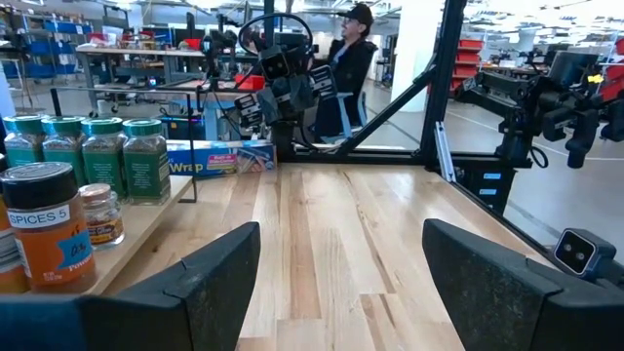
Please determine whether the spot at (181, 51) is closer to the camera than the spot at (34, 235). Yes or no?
no
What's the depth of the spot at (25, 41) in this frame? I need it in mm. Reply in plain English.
Maybe 3502 millimetres.
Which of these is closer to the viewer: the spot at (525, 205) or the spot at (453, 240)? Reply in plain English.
The spot at (453, 240) is nearer the lens.
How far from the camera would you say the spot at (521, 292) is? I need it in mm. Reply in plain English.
63 millimetres from the camera.
